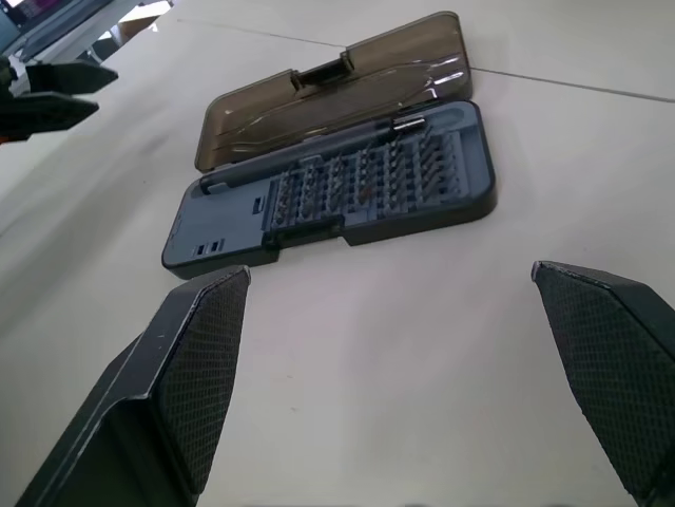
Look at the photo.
### Estimate the distance from the camera to the spot at pixel column 132, row 185.
37.4 centimeters

### Range to the spot at pixel column 584, row 279?
8.2 centimeters

### Measure the spot at pixel column 617, row 437 to the spot at pixel column 132, row 185, straight line.
39.1 centimeters

